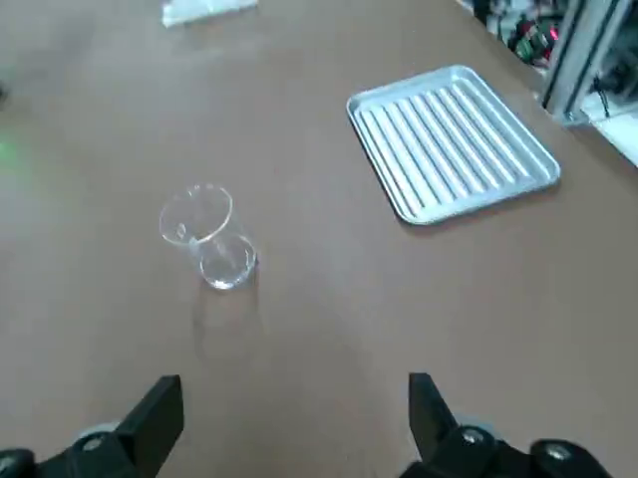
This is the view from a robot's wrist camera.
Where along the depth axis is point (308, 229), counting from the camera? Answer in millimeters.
474
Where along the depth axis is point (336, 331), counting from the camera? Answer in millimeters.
393
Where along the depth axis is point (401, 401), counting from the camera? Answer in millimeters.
344
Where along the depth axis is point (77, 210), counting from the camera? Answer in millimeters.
569
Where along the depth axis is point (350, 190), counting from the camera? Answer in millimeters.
498
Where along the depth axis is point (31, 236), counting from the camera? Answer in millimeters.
553
